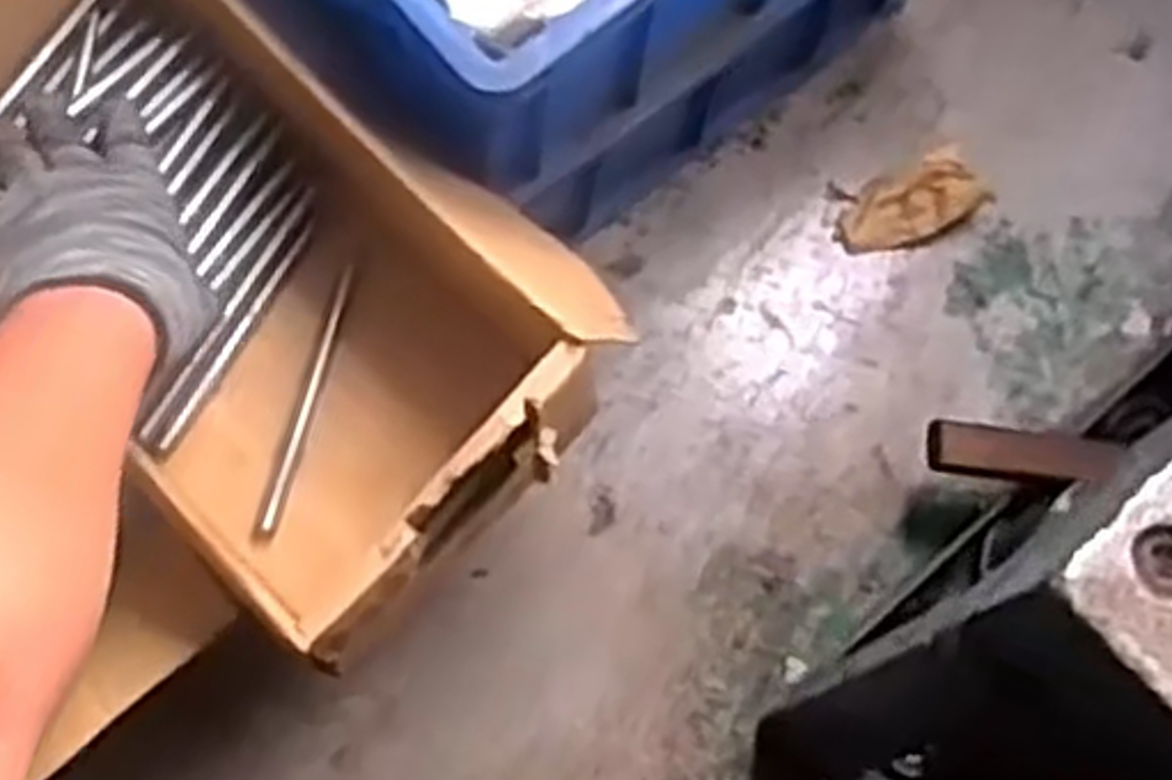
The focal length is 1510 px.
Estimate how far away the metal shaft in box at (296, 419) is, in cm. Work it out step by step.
Endpoints: (352, 261), (261, 545)
Real size ≈ 15.6 cm
Apparent size = √((352 − 261)² + (545 − 261)²) = 298 px
Depth = focal length × real size / apparent size = 1510 × 15.6 / 298 = 79.0 cm
